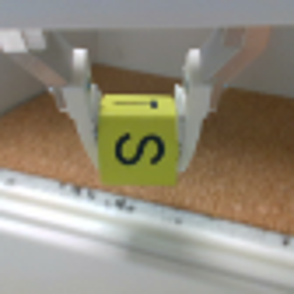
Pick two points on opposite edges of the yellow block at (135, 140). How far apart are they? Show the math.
Physical span ≈ 3.5 cm
Edges: (99, 140), (176, 140)
Span in the image = 176 - 99 = 77 px
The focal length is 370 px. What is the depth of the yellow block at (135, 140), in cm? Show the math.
Depth = focal length · physical span / span in the image = 370 · 3.5 / 77 = 16.8 cm
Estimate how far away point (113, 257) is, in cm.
20.4
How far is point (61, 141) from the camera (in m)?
0.29
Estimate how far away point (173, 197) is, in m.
0.24
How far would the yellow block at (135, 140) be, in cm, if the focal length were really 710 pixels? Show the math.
Depth = focal length · physical span / span in the image = 710 · 3.5 / 77 = 32.3 cm
